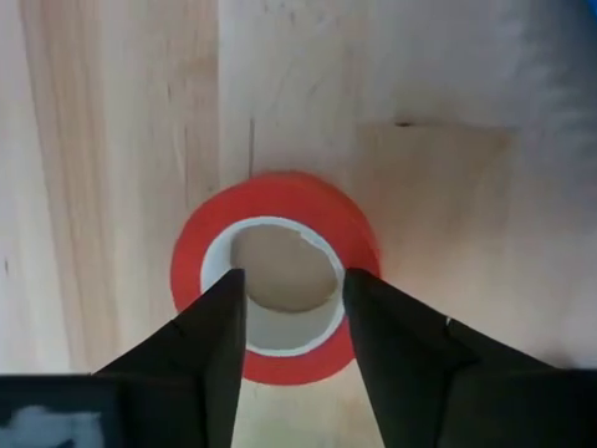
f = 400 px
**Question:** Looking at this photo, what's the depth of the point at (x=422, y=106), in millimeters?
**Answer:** around 118mm

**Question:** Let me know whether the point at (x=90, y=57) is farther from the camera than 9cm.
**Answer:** yes

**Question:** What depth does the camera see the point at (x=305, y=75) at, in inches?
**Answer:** around 4.8in

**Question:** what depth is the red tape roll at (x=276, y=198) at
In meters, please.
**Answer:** around 0.111m

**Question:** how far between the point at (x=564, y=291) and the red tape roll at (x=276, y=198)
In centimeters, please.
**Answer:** around 8.8cm

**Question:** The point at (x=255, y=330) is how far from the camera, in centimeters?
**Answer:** around 12.4cm

